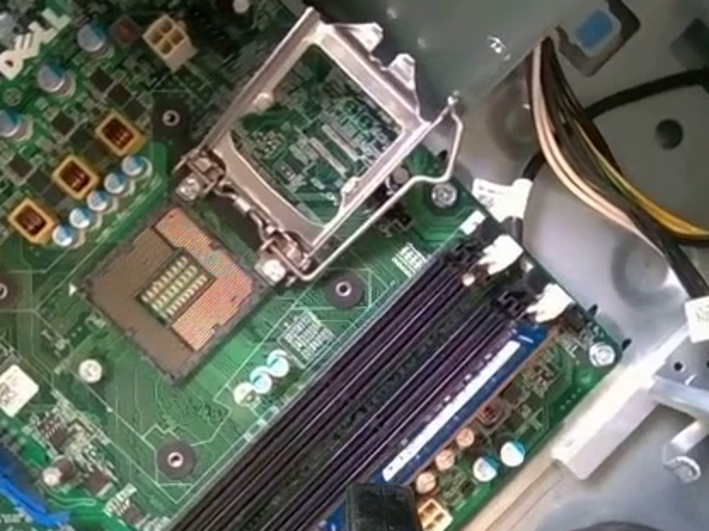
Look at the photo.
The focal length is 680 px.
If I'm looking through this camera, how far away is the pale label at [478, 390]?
186 millimetres
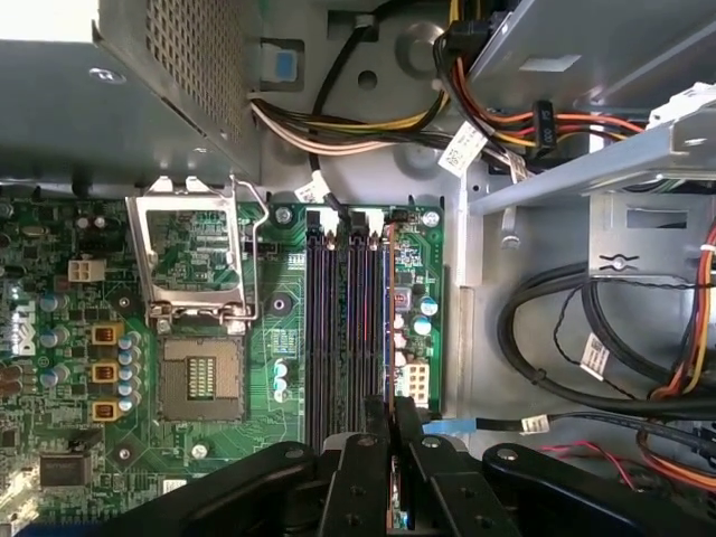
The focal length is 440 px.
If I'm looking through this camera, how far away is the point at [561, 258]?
237 millimetres
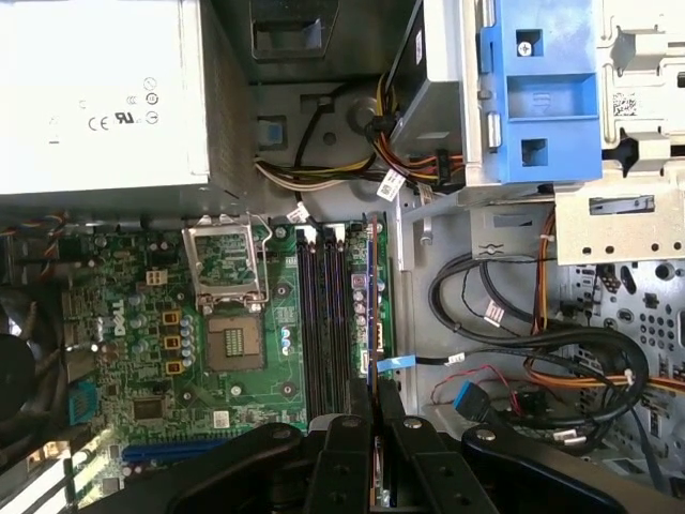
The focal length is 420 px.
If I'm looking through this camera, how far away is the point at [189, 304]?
316 millimetres
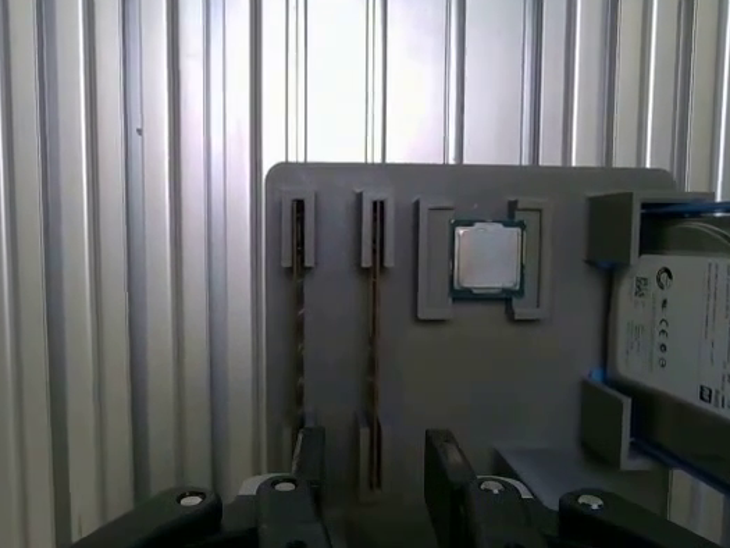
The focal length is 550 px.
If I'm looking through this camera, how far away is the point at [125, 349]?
265 millimetres
